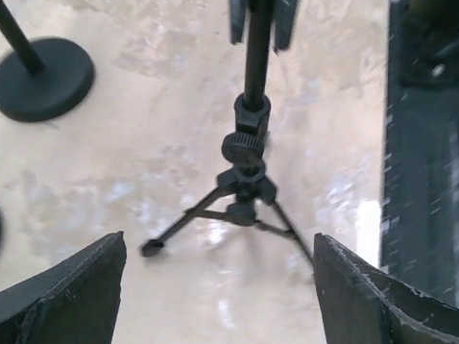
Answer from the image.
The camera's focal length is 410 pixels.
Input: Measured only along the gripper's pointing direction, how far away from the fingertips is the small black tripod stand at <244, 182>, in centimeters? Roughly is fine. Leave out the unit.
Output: 10
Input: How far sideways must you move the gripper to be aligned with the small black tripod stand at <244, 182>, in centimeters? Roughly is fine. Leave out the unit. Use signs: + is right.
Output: 1
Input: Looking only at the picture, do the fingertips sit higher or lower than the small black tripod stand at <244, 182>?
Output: lower
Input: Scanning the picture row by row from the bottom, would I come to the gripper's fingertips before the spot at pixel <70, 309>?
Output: no
